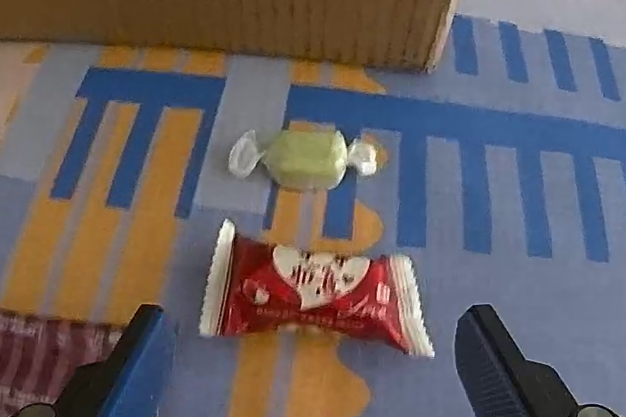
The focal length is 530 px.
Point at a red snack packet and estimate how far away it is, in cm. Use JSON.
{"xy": [262, 285], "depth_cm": 13.9}
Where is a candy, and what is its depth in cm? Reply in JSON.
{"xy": [300, 157], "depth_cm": 17.3}
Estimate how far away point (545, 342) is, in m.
0.150
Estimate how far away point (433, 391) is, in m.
0.142
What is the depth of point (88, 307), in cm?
15.3
